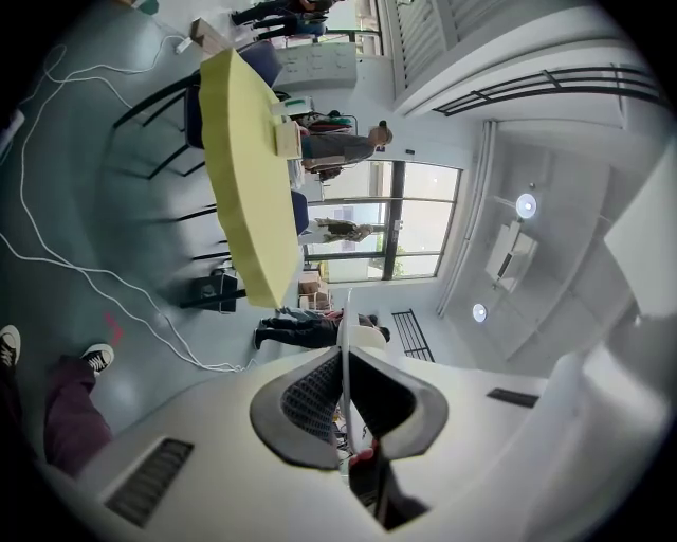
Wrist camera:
**Can you tell if the surface at (392,235) is closer to the camera than the surface at (415,302)?**
yes

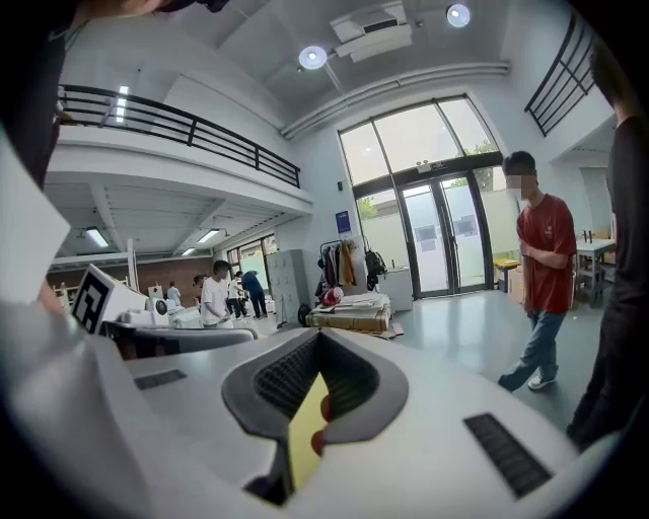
**Can you tell if the surface at (290,166) is closer to the camera than the surface at (371,284)?**
no

